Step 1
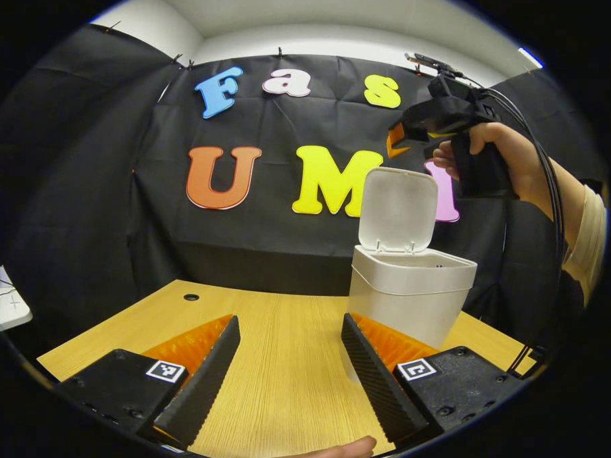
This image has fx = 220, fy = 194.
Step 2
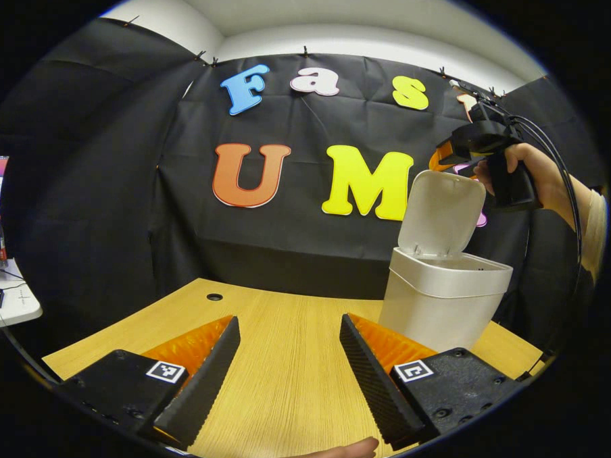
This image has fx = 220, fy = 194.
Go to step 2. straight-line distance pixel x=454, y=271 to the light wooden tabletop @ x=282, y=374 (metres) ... 0.332
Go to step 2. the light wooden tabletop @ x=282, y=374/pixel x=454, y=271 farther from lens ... light wooden tabletop @ x=282, y=374
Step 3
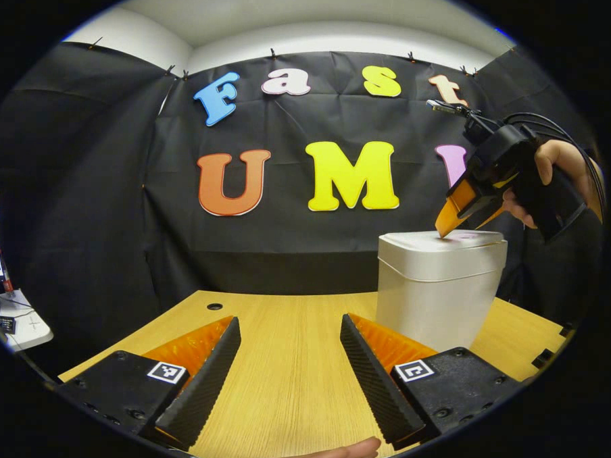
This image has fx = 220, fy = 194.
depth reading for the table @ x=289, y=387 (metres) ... 0.264
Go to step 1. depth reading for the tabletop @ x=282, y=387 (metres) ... 0.275
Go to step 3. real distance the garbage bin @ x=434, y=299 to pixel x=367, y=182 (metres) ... 0.587
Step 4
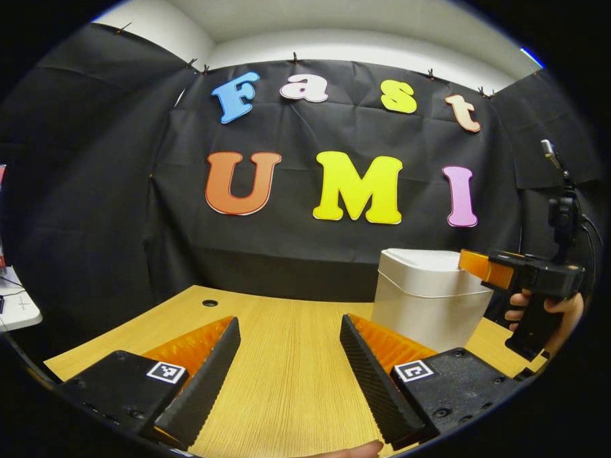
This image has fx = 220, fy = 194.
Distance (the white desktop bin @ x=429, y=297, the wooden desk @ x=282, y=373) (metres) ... 0.294
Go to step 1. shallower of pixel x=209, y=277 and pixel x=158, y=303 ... pixel x=158, y=303
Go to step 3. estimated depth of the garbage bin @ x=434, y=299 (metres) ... 0.233
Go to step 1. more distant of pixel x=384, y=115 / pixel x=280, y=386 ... pixel x=384, y=115
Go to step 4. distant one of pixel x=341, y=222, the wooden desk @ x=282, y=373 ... pixel x=341, y=222
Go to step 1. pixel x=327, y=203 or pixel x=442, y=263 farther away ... pixel x=327, y=203
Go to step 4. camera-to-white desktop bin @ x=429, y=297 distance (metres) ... 0.240
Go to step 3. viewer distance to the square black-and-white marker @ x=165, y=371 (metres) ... 0.056
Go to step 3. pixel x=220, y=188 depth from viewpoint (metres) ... 0.724
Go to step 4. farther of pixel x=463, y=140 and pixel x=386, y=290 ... pixel x=463, y=140
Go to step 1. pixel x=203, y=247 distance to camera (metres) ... 0.712
